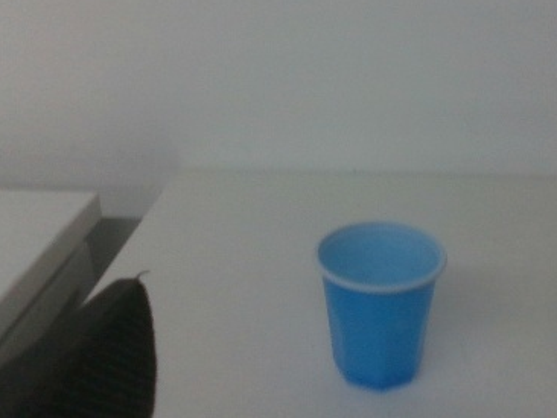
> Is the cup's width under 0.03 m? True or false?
False
